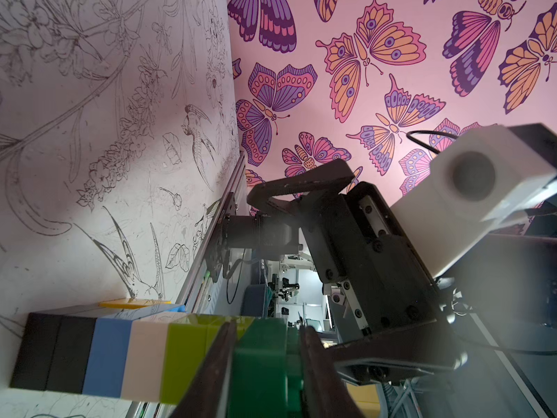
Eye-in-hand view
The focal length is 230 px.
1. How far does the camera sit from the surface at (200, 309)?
Estimated at 356 mm.
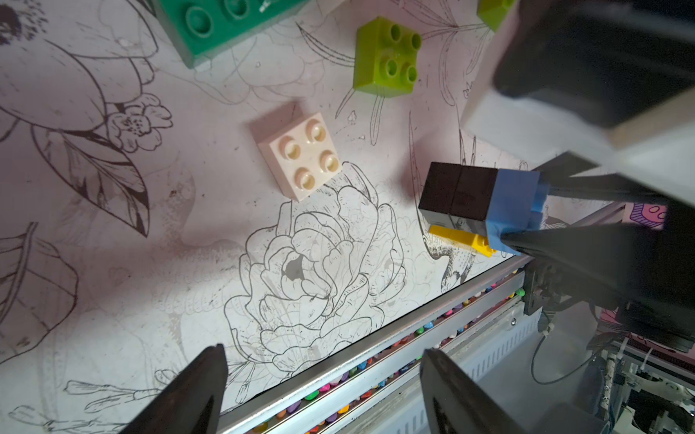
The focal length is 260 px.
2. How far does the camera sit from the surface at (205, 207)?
Estimated at 125 mm.
